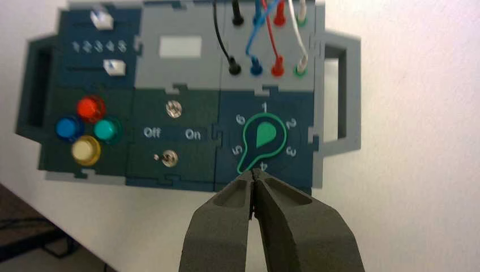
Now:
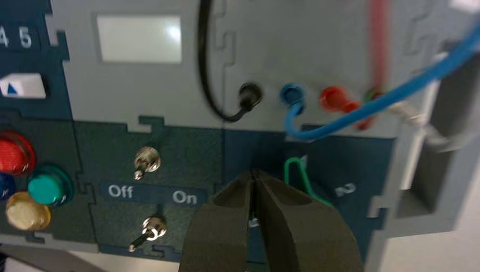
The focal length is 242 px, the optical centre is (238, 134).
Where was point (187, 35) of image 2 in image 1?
[203, 44]
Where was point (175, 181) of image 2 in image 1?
[188, 123]
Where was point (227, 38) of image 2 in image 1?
[224, 45]
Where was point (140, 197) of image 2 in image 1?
[164, 135]
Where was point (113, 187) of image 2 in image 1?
[147, 129]
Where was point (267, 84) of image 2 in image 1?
[244, 66]
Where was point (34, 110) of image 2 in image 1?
[114, 82]
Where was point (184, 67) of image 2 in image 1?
[201, 59]
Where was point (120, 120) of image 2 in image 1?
[161, 87]
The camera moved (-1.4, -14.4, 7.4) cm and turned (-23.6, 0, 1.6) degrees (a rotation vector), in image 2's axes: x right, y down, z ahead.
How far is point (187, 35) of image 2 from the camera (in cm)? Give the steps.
Same point in image 1: (203, 44)
Lens distortion: small
Without the rotation = (203, 44) rotated by (23.6, 0, -1.6) degrees = (187, -98)
Disparity in y = -98 - 35 = -133 px
Pixels from centre = -98 - 134 = -232 px
Depth = (focal length * move down - pixels from centre * move ahead) / disparity = (242 * (-14.4) - (-232) * 7.4) / (-133) = (-3484.8 - (-1716.8)) / (-133) = -1768 / (-133) = 13.3 cm
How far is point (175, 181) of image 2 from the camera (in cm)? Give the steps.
Same point in image 1: (188, 123)
Lens distortion: small
Without the rotation = (188, 123) rotated by (23.6, 0, -1.6) degrees = (181, 17)
Disparity in y = 17 - 181 = -164 px
Pixels from centre = 17 - 134 = -117 px
Depth = (focal length * move down - pixels from centre * move ahead) / disparity = (242 * (-14.4) - (-117) * 7.4) / (-164) = (-3484.8 - (-865.8)) / (-164) = -2619 / (-164) = 16.0 cm
